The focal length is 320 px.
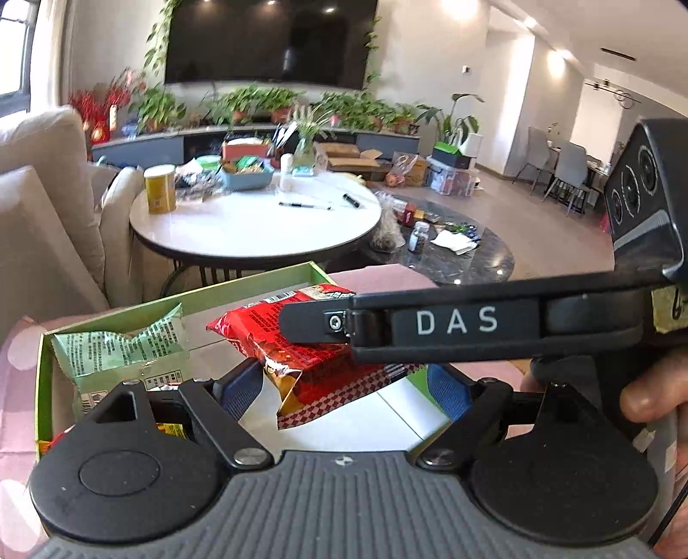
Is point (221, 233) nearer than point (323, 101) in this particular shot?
Yes

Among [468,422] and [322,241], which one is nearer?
[468,422]

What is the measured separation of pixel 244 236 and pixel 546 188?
15.222 feet

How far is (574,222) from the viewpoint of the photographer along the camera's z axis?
317.0 cm

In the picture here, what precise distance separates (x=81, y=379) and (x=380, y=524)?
243 millimetres

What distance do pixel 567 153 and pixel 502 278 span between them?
3.43m

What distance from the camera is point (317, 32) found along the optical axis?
1.91m

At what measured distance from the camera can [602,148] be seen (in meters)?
3.62

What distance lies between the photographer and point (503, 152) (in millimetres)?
3695

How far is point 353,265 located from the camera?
904mm

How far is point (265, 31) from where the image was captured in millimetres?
1743

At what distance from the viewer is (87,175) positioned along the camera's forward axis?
0.39 metres

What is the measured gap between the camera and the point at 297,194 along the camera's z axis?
3.128 ft

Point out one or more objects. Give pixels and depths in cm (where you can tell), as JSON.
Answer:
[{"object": "round white table", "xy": [258, 224], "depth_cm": 75.2}, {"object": "orange-yellow packet", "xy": [170, 430]}, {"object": "dark low table", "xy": [469, 258], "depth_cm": 95.6}, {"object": "box", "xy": [43, 387]}, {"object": "pale green packet", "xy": [116, 353], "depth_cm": 19.7}]

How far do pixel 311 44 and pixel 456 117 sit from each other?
1.65 metres

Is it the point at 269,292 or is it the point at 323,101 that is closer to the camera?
the point at 269,292

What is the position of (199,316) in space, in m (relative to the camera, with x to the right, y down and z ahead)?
(-0.131, 0.025, 0.271)

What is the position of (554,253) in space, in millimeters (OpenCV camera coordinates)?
(1728, -285, 2235)
